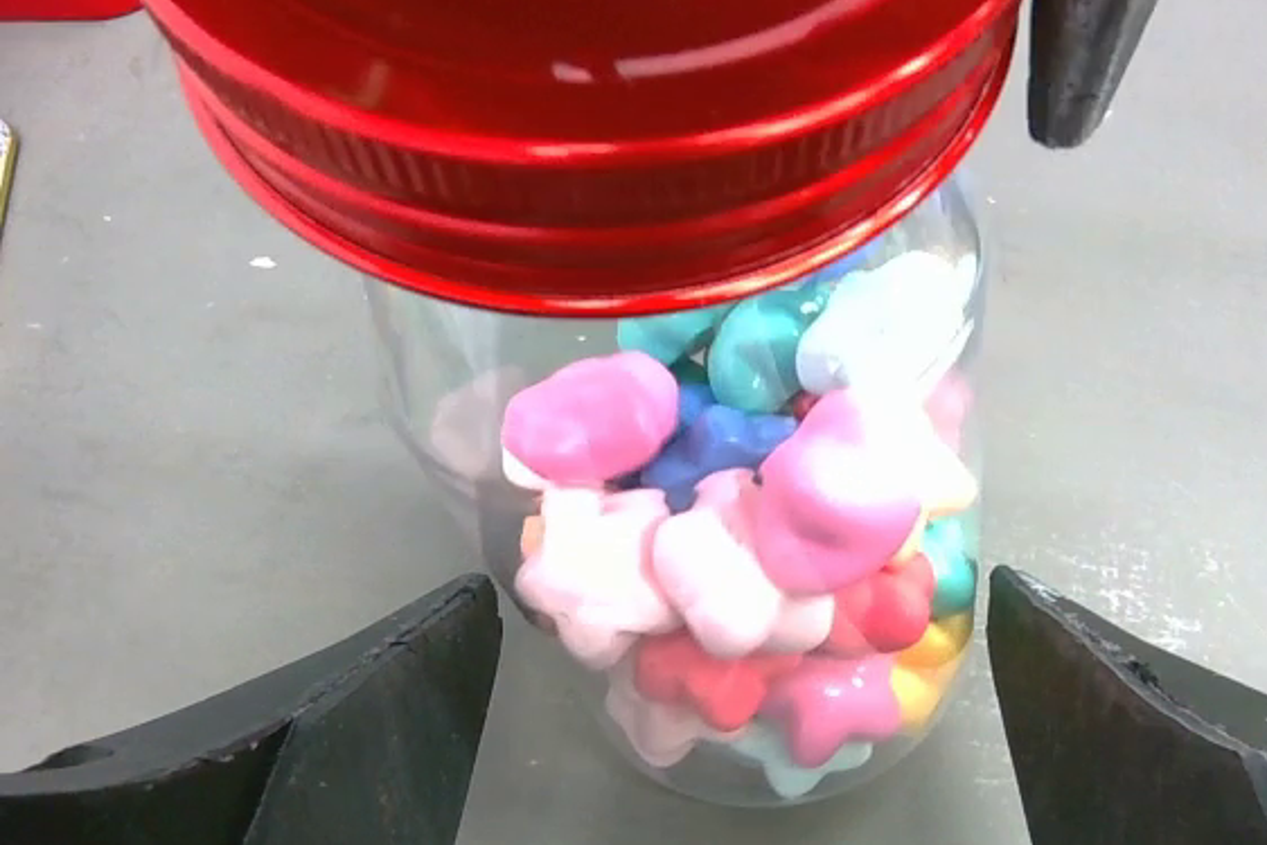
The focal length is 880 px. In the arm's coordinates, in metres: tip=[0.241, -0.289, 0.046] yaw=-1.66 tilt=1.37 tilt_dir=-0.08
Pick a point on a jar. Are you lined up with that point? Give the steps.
Jar: at (724, 492)
Spot straight below the gripper: (738, 594)
Gap right in the image ≈ 0.002 m
Gap up in the image ≈ -0.005 m (measured in the arm's xy plane; from this camera angle, the point appears above the landing spot)
Image right, in the arm's axes = (cos(yaw), sin(yaw)) = (cos(-1.66), sin(-1.66)) = (-0.089, -0.996)
Image up, in the arm's axes = (-sin(yaw), cos(yaw)) = (0.996, -0.089)
Move = gap right × image right + gap up × image up = 0.002 × (-0.089, -0.996) + (-0.005) × (0.996, -0.089) = (-0.005, -0.002) m
New position = tip + move = (0.241, -0.289) + (-0.005, -0.002) = (0.236, -0.291) m
Distance to move = √((-0.005)² + (-0.002)²) = 0.005 m
Lined up (within 0.02 m)? 0.005 < 0.02, so yes
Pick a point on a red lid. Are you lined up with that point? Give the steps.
Red lid: at (524, 125)
Spot straight below the gripper: (738, 594)
Gap right in the image ≈ -0.003 m
Gap up in the image ≈ -0.014 m (measured in the arm's xy plane; from this camera angle, the point appears above the landing spot)
Image right, in the arm's axes = (cos(yaw), sin(yaw)) = (cos(-1.66), sin(-1.66)) = (-0.089, -0.996)
Image up, in the arm's axes = (-sin(yaw), cos(yaw)) = (0.996, -0.089)
Move = gap right × image right + gap up × image up = -0.003 × (-0.089, -0.996) + (-0.014) × (0.996, -0.089) = (-0.014, 0.004) m
New position = tip + move = (0.241, -0.289) + (-0.014, 0.004) = (0.227, -0.285) m
Distance to move = √((-0.014)² + 0.004²) = 0.015 m
Lined up (within 0.02 m)? 0.015 < 0.02, so yes
